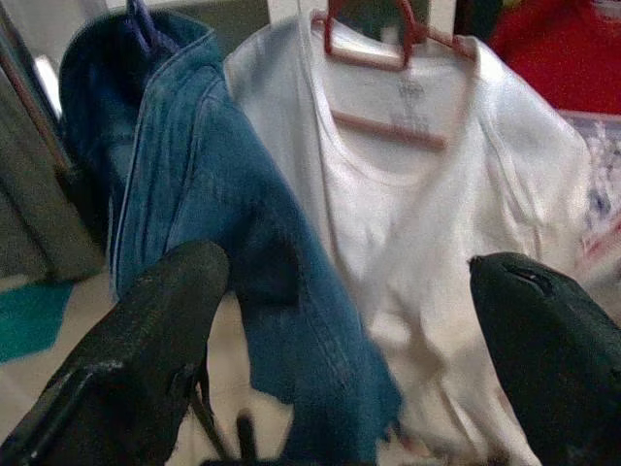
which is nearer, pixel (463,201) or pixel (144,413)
pixel (144,413)
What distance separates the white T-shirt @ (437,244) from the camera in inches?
about 13.8 inches
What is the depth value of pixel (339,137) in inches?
about 14.4 inches
